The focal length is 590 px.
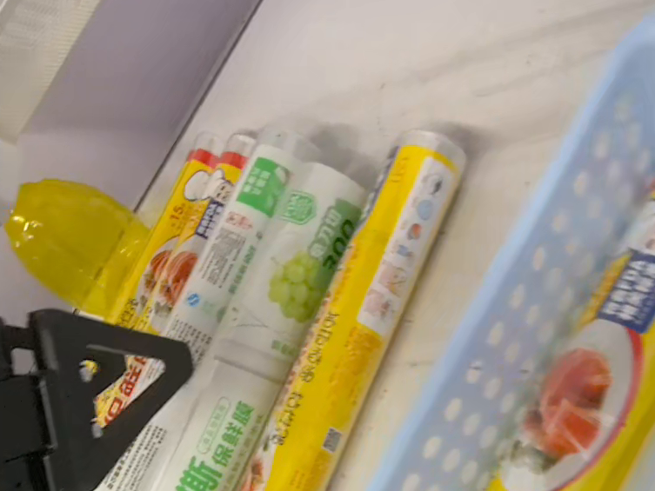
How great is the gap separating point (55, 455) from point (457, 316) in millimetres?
206

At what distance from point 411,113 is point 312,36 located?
15.0cm

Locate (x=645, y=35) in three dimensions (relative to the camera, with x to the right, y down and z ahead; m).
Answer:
(0.106, -0.064, 0.230)

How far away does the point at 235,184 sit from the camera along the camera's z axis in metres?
0.39

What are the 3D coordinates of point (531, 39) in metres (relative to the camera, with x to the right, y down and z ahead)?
(0.112, -0.106, 0.374)

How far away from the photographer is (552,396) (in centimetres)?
22.7

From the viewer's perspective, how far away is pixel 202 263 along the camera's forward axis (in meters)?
0.37

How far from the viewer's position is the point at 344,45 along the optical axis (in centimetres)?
47.8

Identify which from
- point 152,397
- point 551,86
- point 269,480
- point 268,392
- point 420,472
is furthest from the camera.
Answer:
point 551,86

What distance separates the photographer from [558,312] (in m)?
0.24

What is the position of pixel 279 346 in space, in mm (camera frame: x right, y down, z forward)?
(-29, 54, 330)

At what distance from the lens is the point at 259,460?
0.953 ft

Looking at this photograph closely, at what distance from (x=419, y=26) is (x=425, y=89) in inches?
2.21

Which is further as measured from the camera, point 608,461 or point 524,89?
point 524,89

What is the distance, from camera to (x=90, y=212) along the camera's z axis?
1.455 ft

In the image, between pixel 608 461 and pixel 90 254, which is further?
pixel 90 254

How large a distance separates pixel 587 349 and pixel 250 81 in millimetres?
388

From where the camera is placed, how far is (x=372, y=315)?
0.31m

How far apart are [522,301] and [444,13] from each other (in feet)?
0.86

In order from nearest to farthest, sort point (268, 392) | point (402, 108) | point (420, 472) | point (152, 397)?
point (420, 472) < point (152, 397) < point (268, 392) < point (402, 108)

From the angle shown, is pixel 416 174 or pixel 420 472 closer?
pixel 420 472

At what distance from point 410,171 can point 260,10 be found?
1.063ft

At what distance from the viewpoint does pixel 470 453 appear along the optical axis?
0.22 meters
